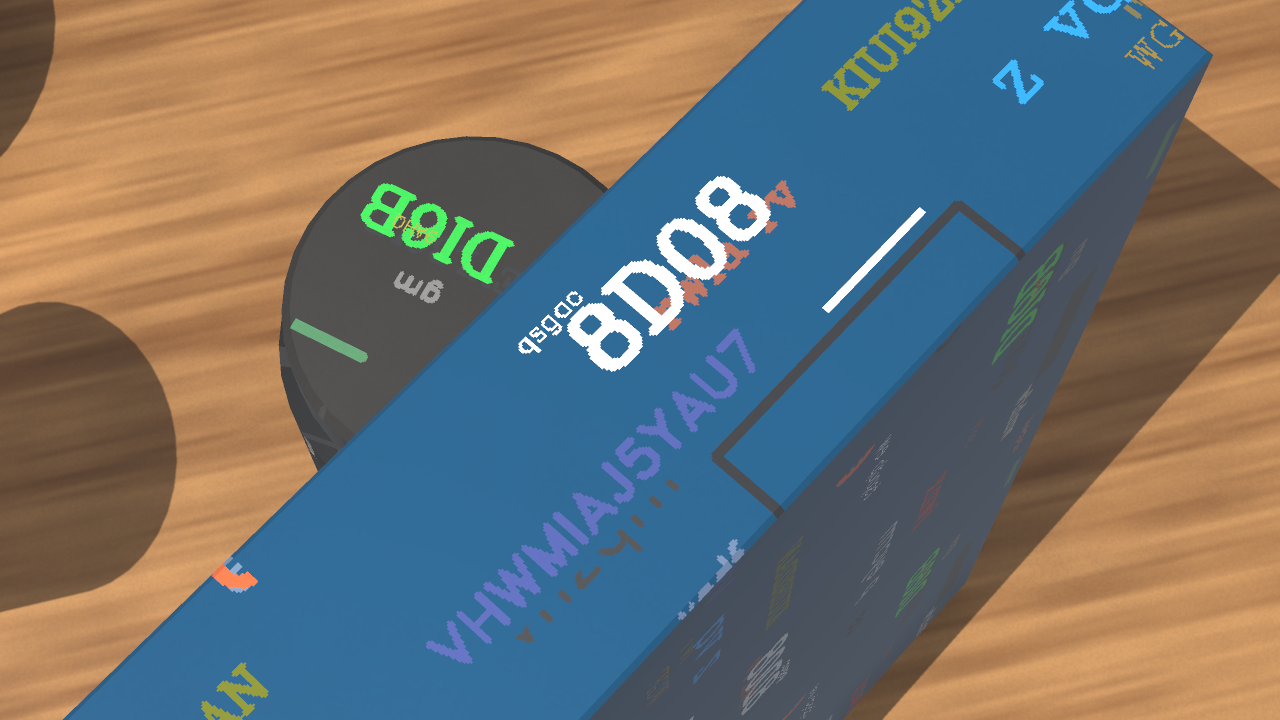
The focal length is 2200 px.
the surface at (1127,221) distance from viewpoint: 0.356 m
camera depth of the surface at (952,469): 0.392 m
estimated 3D distance, the surface at (1147,371) to the surface at (1127,221): 0.235 m
nearest pick (the surface at (1023,539), the surface at (846,234)): The surface at (846,234)
true distance the surface at (359,317) to the surface at (952,469): 0.135 m
viewer distance to the surface at (386,295): 0.460 m
